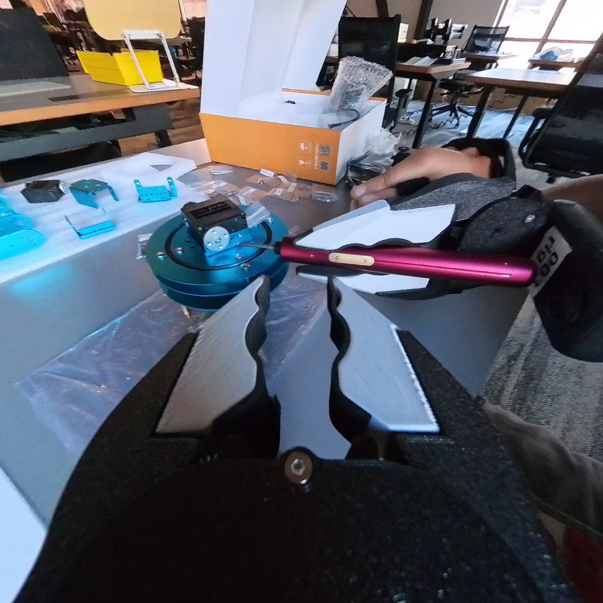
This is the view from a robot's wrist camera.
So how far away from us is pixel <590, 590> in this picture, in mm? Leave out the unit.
230
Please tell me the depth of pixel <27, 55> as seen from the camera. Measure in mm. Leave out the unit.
1264
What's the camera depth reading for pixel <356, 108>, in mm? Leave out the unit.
556
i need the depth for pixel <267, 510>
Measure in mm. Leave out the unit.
46
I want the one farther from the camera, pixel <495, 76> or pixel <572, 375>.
pixel <495, 76>
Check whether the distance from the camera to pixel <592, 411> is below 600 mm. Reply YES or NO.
NO
